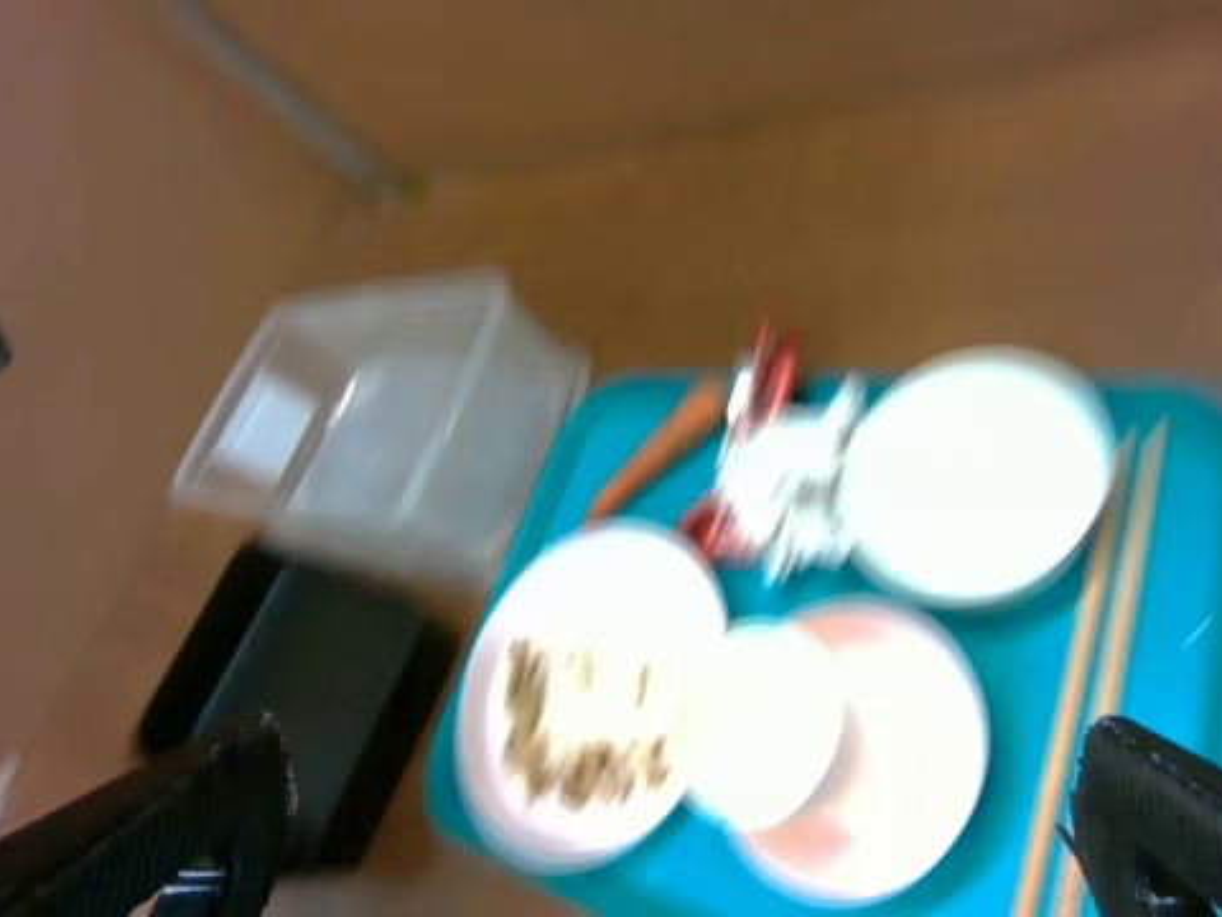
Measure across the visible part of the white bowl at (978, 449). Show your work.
Actual span ≈ 11.4 cm
Opposite edges: (843, 477), (1111, 477)
Apparent span = 1111 - 843 = 268 px
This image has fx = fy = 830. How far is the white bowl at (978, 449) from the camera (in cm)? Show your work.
Distance from the camera = focal length · actual span / apparent span = 830 · 11.4 / 268 = 35.3 cm
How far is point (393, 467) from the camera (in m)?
0.697
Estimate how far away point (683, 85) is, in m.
0.662
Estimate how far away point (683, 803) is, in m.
0.418
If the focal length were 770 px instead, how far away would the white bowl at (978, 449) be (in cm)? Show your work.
Distance from the camera = focal length · actual span / apparent span = 770 · 11.4 / 268 = 32.8 cm
